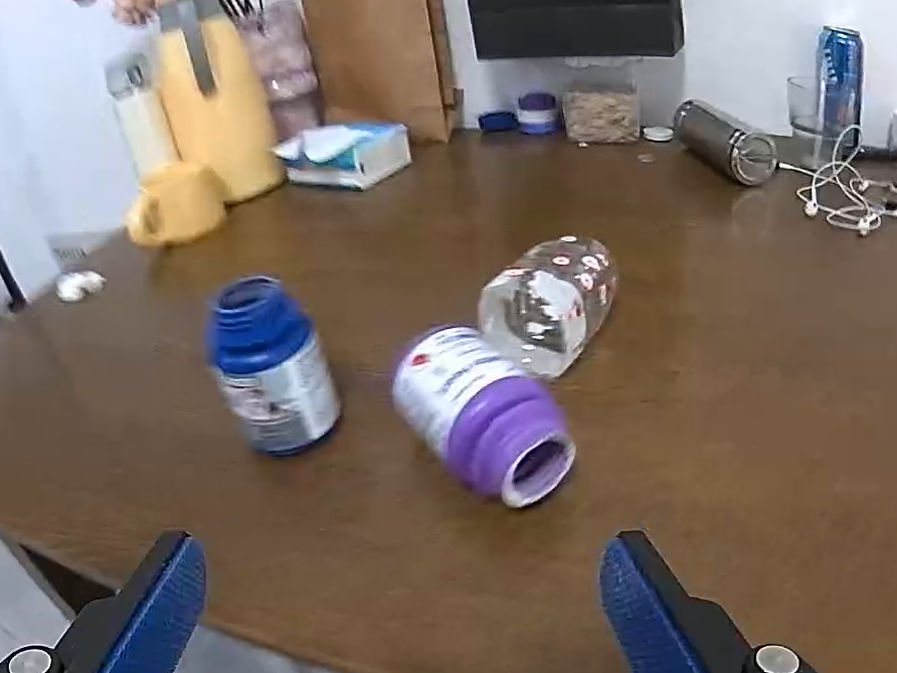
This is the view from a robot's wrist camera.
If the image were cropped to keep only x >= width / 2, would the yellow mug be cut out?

yes

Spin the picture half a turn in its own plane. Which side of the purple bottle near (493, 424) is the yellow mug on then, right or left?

right

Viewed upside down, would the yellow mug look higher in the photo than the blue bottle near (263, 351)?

no

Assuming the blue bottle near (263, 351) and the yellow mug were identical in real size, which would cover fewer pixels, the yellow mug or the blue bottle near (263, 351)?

the yellow mug

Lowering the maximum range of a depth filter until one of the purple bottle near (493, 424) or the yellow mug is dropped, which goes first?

the yellow mug

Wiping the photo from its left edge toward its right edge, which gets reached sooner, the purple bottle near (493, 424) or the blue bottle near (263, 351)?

the blue bottle

